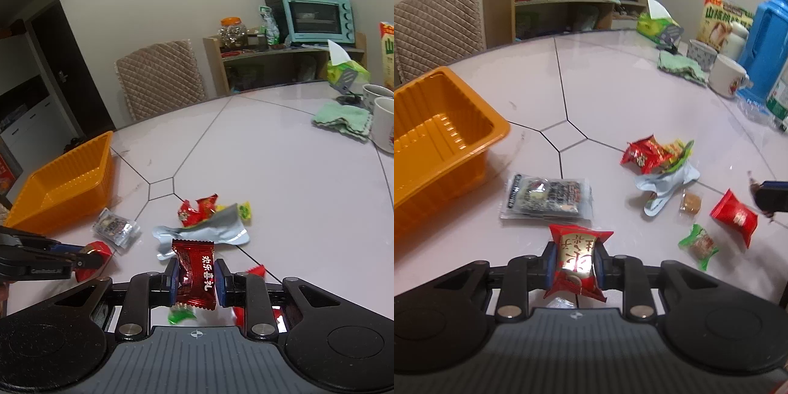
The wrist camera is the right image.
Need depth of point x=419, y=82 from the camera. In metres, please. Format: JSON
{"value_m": 0.222}
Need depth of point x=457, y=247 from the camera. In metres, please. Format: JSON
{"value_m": 0.187}
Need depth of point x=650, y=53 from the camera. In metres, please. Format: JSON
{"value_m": 0.523}
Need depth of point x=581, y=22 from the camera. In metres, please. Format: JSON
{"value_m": 1.084}
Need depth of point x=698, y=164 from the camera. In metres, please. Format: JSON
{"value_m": 0.295}
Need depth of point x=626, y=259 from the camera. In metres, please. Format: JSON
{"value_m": 0.103}
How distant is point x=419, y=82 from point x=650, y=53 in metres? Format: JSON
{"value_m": 0.567}
